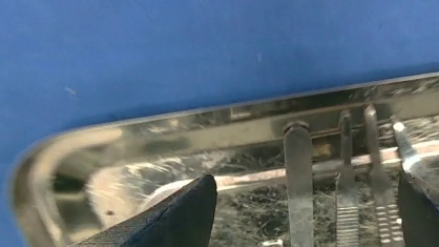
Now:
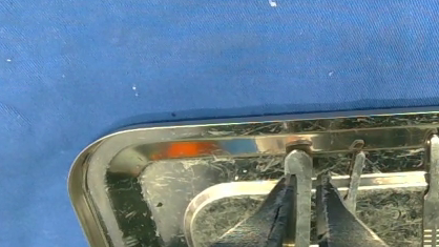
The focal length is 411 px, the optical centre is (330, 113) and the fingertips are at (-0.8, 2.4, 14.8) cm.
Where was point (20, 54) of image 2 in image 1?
out of view
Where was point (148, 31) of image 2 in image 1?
[79, 30]
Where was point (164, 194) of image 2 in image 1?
[113, 203]
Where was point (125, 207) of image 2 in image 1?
[72, 219]
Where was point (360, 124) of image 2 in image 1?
[297, 107]
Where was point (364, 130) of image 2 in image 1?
[303, 114]
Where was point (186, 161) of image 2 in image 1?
[132, 164]
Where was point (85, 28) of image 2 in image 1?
[16, 32]
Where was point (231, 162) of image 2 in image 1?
[177, 161]
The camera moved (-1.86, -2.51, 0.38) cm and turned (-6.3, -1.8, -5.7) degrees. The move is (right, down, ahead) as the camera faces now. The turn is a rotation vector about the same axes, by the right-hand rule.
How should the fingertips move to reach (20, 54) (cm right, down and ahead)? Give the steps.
Match in image 1: out of view, so can't triangulate
Depth by eye ≈ 14.0 cm
Right of the camera ≈ -10.7 cm
Down from the camera ≈ -2.1 cm
From the fingertips = (right, down, depth) - fingertips = (-10.7, -2.1, 14.0) - (-0.8, 2.4, 14.8) = (-9.9, -4.5, -0.8) cm
Between the fingers? no
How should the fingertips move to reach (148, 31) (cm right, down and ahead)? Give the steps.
Match in image 1: (79, 30)
Lens distortion: small
Corrected for the turn = (79, 30) rotated by (6.3, 1.8, 5.7) degrees = (101, -41)
Parallax in y = -41 - 31 = -72 px
Pixels from centre = -41 - 113 = -154 px
Depth = (focal length × move down - pixels from centre × move ahead) / parallax = (411 × (-2.51) - (-154) × 0.38) / (-72) = (-1031.61 - (-58.52)) / (-72) = -973.09 / (-72) = 13.5 cm
Right of the camera = (x - centre x) × depth / focal length = (148 - 330) × 13.5 / 411 = -6.0 cm
Down from the camera = (y - centre y) × depth / focal length = (31 - 113) × 13.5 / 411 = -2.7 cm
From the fingertips = (right, down, depth) - fingertips = (-6.0, -2.7, 13.5) - (-0.8, 2.4, 14.8) = (-5.2, -5.1, -1.3) cm
Between the fingers? no
